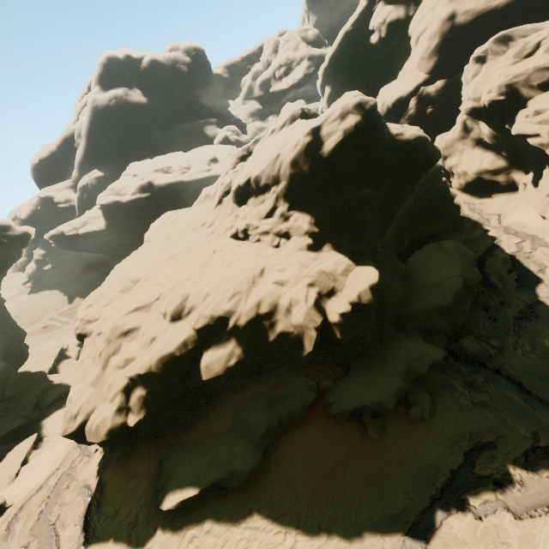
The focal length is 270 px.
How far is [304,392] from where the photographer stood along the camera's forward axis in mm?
11547

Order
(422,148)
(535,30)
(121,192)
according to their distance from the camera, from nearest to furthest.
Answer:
1. (422,148)
2. (535,30)
3. (121,192)

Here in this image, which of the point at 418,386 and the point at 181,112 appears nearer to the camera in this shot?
the point at 418,386

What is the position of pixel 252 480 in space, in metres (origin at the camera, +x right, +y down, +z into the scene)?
(-0.83, 7.82, 10.40)

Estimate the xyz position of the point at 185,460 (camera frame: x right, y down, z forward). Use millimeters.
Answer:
(-3682, 7701, 11383)

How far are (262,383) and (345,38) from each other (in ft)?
145

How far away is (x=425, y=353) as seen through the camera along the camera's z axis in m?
11.8

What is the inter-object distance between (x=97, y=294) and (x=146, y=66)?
292 ft

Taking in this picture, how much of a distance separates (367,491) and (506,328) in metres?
9.46

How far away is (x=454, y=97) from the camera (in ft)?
90.0

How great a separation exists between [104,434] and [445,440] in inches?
521

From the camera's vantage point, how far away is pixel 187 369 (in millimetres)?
11773

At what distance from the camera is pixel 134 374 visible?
1209cm

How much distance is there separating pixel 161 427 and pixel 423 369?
11462mm

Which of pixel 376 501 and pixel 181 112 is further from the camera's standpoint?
pixel 181 112

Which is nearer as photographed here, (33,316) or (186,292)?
(186,292)

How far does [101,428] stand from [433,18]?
41.8m

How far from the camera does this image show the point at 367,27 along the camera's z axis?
116 ft

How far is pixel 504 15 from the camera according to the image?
23.4m

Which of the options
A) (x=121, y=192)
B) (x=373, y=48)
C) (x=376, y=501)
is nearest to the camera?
(x=376, y=501)

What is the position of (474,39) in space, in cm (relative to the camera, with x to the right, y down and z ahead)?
(1842, -2158, 2525)

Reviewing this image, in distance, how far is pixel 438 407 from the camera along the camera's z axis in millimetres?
10562

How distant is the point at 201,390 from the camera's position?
12297mm
